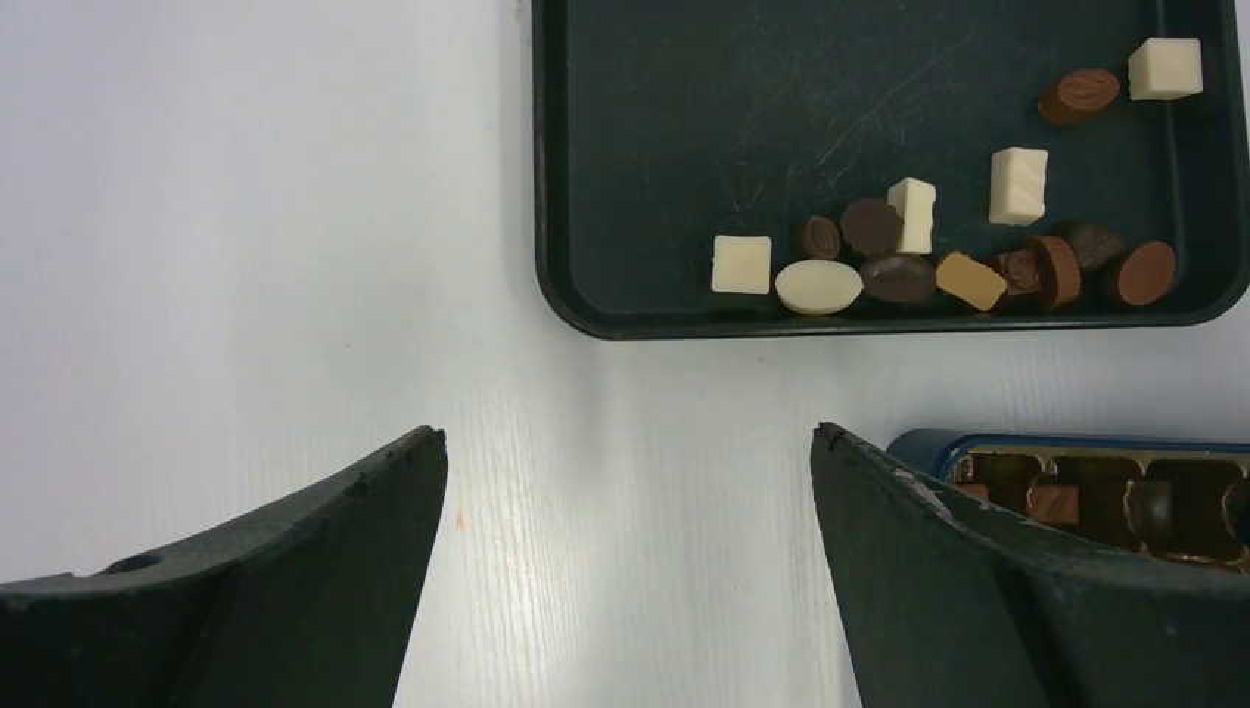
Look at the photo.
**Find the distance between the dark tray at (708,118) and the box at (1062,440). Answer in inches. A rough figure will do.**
The direct distance between the dark tray at (708,118) and the box at (1062,440) works out to 9 inches.

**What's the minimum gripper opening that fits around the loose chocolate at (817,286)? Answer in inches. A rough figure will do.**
To grasp the loose chocolate at (817,286), the gripper must open about 1 inch.

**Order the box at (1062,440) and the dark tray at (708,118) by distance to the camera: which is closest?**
In the depth comparison of the box at (1062,440) and the dark tray at (708,118), the closer one is the box.

